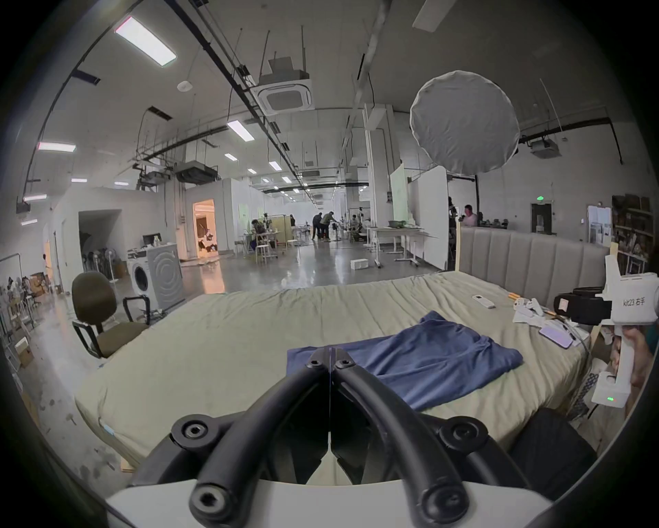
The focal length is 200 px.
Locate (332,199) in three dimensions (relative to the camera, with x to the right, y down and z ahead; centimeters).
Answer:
(12.4, -276.4, 794.6)

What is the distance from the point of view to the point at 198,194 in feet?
20.751

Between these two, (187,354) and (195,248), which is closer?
(187,354)

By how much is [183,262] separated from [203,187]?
9.890 ft

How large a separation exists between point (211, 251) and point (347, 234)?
18.163 ft

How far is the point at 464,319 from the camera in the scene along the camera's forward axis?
0.670 meters

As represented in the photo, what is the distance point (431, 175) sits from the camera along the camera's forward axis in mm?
2933

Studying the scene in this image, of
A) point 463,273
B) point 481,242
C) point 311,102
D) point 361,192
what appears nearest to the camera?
point 481,242

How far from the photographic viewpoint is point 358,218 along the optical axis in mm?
7827

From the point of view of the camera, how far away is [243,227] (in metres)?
7.202

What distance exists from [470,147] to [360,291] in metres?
1.345

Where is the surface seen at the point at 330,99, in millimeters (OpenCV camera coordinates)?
(7, -5489, 4967)

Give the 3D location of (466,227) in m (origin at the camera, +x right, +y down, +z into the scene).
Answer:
(1.009, -0.279, 1.204)

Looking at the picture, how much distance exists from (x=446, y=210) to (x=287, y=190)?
6523 millimetres

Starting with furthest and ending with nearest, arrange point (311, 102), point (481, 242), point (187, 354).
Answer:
point (311, 102)
point (481, 242)
point (187, 354)

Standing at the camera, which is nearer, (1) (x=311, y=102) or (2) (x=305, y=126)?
(1) (x=311, y=102)

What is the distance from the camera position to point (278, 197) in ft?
24.865

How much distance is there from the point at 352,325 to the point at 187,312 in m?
0.929

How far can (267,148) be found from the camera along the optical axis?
6.601m

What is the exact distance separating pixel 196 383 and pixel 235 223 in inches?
290.23

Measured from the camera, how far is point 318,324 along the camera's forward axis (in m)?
0.776

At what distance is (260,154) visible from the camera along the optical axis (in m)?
6.825

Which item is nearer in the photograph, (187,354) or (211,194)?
(187,354)
